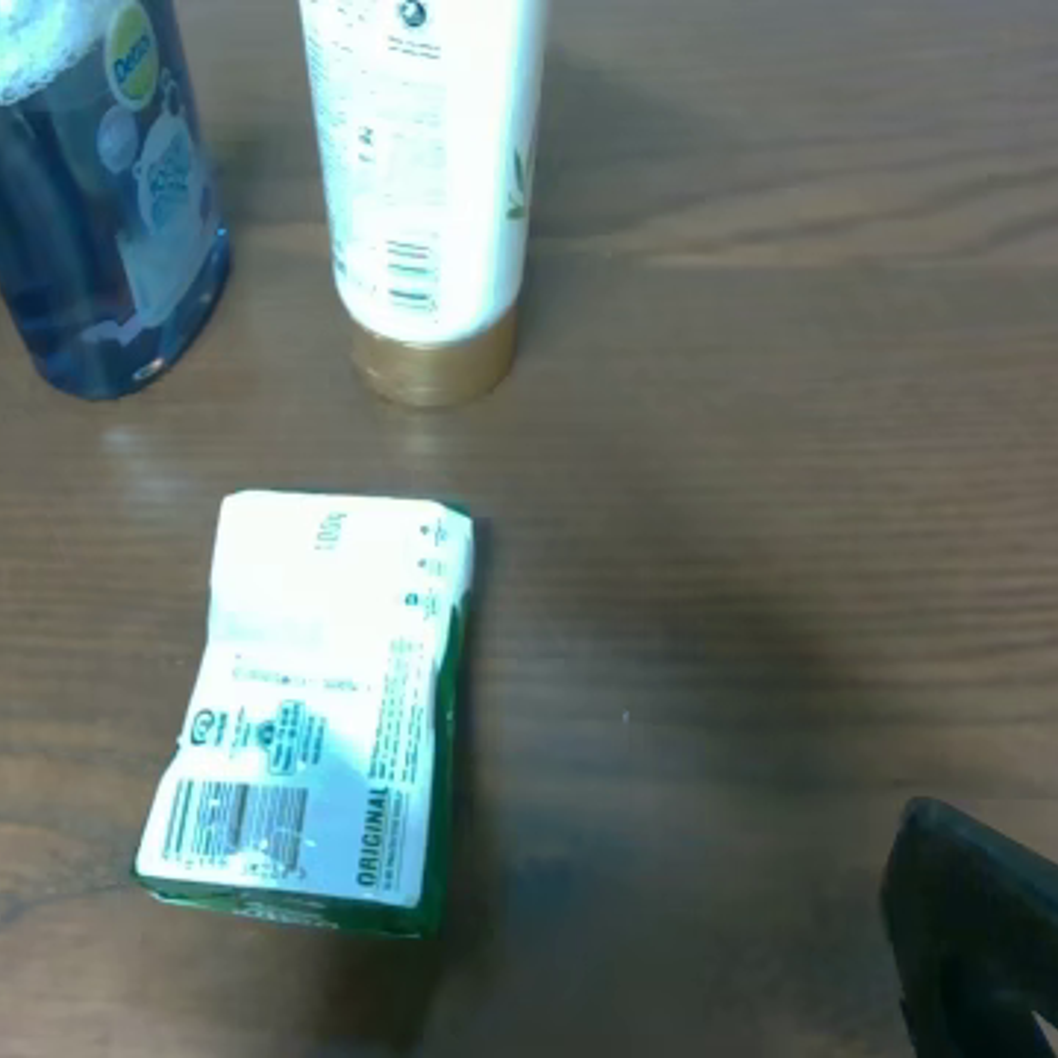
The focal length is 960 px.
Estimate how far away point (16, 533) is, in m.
0.244
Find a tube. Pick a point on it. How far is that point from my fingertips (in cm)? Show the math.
Where the fingertips would meet: at (412, 875), depth ≈ 9.5 cm
Tube: at (418, 63), depth ≈ 18.2 cm
Ahead = object depth - fingertip depth = 18.2 - 9.5 = 8.7 cm
Right of the fingertips ≈ 0.1 cm
Down from the fingertips ≈ -12.3 cm
Distance = √(ahead² + right² + down²) = √(8.7² + 0.1² + (-12.3)²) = 15.1 cm
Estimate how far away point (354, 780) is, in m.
0.175
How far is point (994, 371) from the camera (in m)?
0.264
